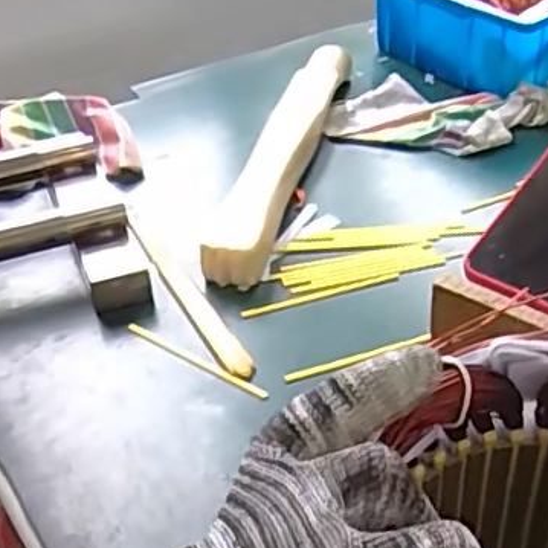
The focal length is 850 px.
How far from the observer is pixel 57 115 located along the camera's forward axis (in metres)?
0.710

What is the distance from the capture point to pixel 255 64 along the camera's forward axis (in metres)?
0.859

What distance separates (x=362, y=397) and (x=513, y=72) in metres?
0.598

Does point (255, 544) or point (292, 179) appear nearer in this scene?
point (255, 544)

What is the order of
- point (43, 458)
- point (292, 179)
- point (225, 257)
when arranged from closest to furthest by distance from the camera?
point (43, 458), point (225, 257), point (292, 179)

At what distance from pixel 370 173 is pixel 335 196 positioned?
4.7 centimetres

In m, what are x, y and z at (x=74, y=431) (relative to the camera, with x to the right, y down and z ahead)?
(-0.111, 0.088, 0.483)

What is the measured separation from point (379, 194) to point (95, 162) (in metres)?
0.214

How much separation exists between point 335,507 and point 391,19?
2.332 feet

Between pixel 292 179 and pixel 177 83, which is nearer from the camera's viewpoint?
pixel 292 179

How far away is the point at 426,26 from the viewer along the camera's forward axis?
0.795 metres

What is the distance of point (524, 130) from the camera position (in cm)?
72.1

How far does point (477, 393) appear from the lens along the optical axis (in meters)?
0.253

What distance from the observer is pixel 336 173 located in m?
0.688

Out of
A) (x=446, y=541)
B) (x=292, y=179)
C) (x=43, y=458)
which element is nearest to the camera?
(x=446, y=541)

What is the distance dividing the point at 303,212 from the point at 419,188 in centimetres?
9.8

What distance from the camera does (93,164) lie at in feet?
2.122

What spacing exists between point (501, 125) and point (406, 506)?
56.9 centimetres

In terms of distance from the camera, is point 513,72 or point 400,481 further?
point 513,72

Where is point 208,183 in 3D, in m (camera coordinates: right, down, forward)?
(-0.053, -0.074, 0.708)

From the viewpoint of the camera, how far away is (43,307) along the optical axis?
58.2 centimetres

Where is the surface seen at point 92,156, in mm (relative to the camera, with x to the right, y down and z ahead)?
(-133, -86, 644)

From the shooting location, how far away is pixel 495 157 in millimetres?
690
